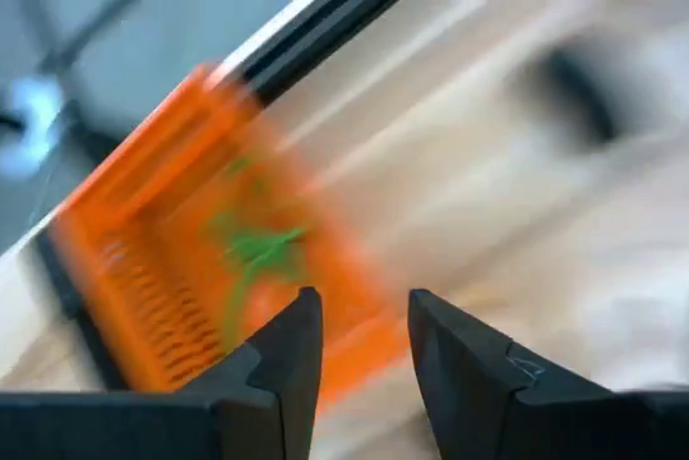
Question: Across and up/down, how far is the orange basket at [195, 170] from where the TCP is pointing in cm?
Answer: It needs 8.6 centimetres to the left and 0.9 centimetres up.

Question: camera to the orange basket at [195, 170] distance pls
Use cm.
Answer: That's 23.4 centimetres.

